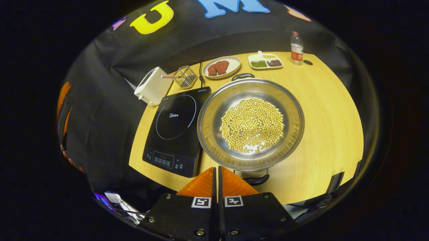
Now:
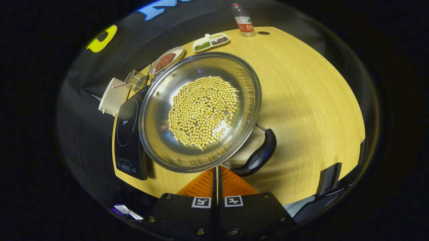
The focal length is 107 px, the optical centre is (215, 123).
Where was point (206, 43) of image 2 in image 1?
[262, 62]
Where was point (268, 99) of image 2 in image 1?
[310, 123]
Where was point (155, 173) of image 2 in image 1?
[202, 171]
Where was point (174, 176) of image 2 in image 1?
hidden
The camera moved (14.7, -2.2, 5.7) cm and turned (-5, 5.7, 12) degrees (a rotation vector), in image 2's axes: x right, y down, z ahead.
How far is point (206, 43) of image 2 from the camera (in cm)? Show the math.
In image 1: (262, 62)
Lens distortion: too large to triangulate
Depth by eye: about 34.0 cm
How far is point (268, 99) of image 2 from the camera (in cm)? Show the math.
In image 1: (310, 123)
Lens distortion: too large to triangulate
Depth by eye: about 20.5 cm
